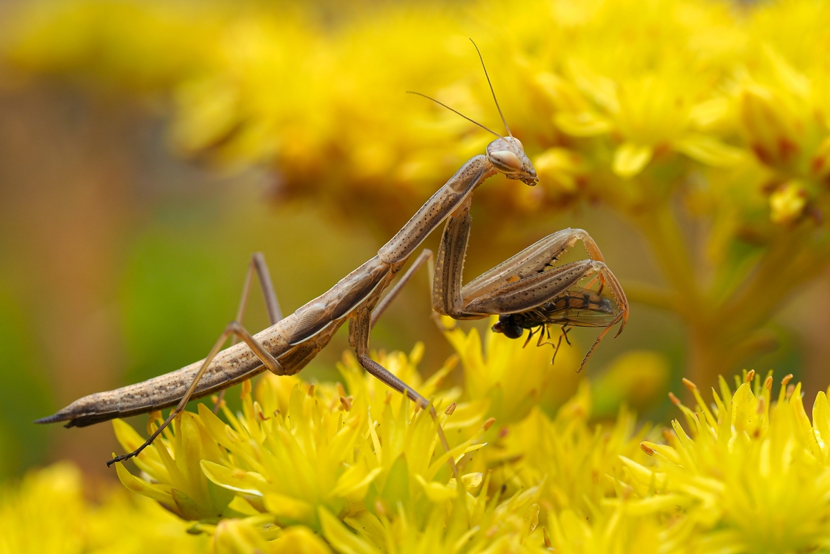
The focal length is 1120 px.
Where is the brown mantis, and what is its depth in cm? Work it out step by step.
Location: (368, 305)
Opposite edges: (40, 421), (579, 230)
Size in the image = sqrt((579 - 40)^2 + (421 - 230)^2) = 572 px
Actual size ≈ 4.6 cm
Depth = focal length * actual size / size in the image = 1120 * 4.6 / 572 = 9.0 cm
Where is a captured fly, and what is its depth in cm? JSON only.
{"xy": [560, 316], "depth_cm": 8.5}
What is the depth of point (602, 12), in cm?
10.3
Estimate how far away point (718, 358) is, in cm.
9.9
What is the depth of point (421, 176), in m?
0.103
